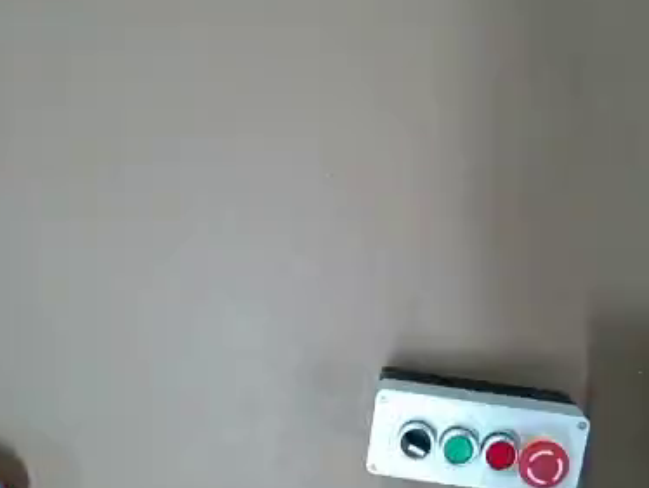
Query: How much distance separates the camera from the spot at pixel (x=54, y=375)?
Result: 61.4 cm
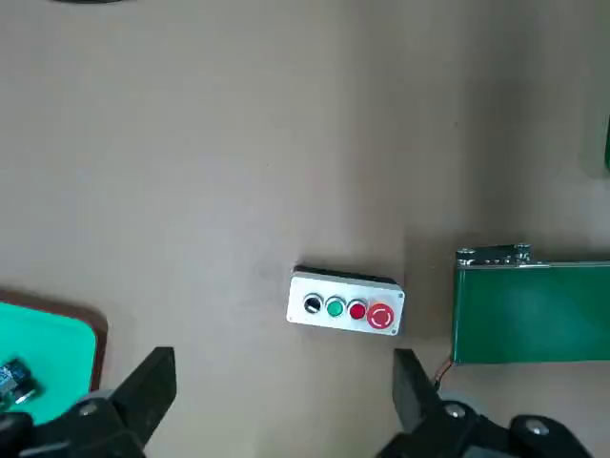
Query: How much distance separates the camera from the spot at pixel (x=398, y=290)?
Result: 55.1 cm
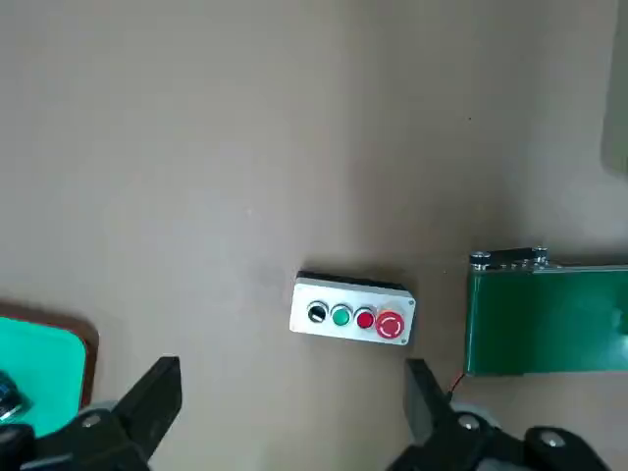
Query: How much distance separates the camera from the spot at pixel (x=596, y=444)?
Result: 64.4 cm
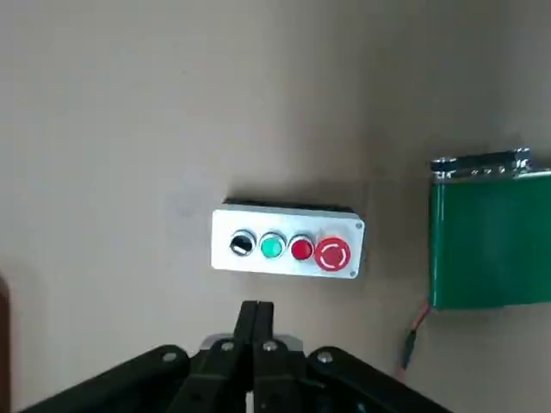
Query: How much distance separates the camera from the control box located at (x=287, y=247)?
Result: 37.2 cm
